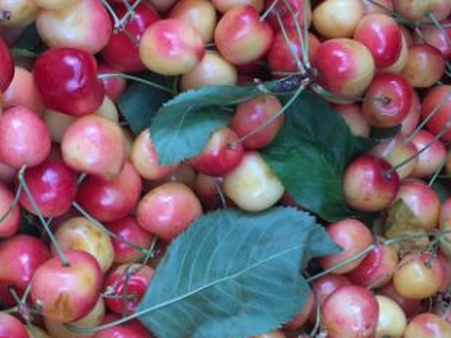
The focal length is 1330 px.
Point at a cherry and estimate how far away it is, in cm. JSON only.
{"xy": [68, 80], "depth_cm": 44.2}
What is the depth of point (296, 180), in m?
0.480
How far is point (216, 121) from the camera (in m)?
0.462
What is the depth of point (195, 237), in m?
0.464
